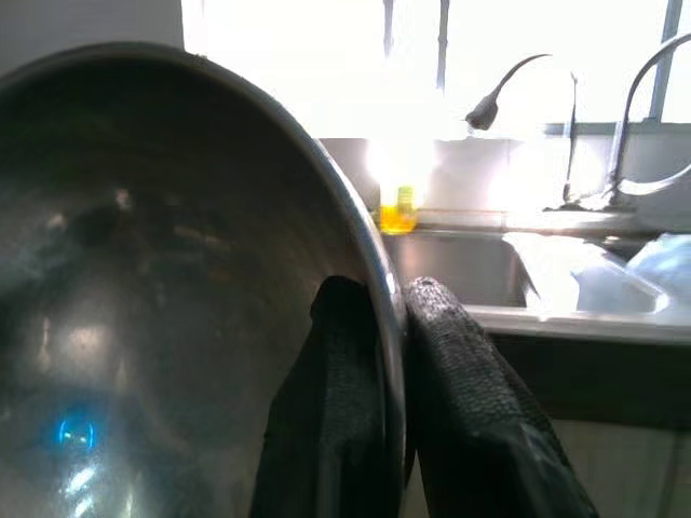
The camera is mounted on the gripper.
Q1. Camera distance of pixel 41,487? [inches]
A1. 5 inches

Q2. how far away is pixel 479,372 from pixel 236,343
[inches]
A2. 3 inches

Q3. I want the one farther from the camera, pixel 143,326 or pixel 474,228.
A3. pixel 474,228

Q4. What's the straight distance from pixel 474,228 over to pixel 41,487? [inches]
A4. 35 inches

Q5. What's the camera depth reading for pixel 113,104? [inches]
A5. 4 inches

Q6. how far apart pixel 632,194 and pixel 143,326
[inches]
A6. 33 inches

